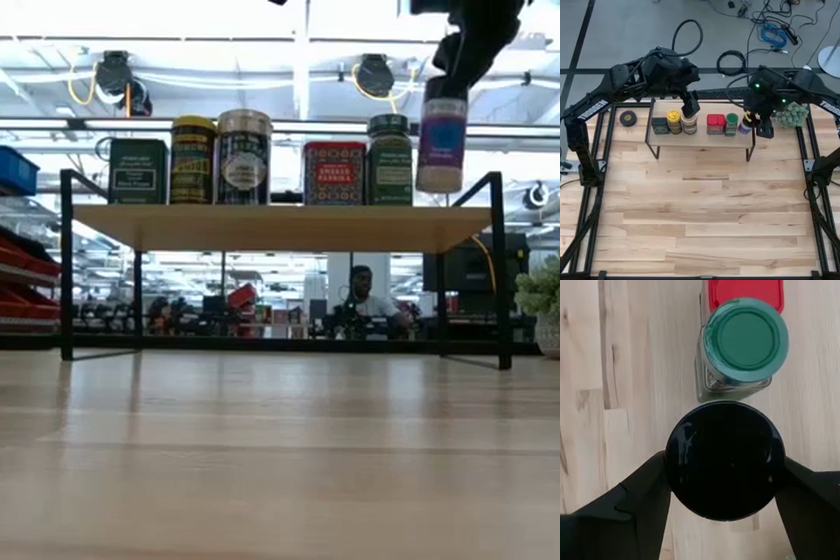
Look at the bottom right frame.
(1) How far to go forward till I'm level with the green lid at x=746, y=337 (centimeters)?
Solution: 4 cm.
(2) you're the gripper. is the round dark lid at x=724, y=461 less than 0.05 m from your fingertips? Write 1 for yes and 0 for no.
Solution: 1
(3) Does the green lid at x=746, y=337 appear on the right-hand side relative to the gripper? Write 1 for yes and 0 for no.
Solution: 1
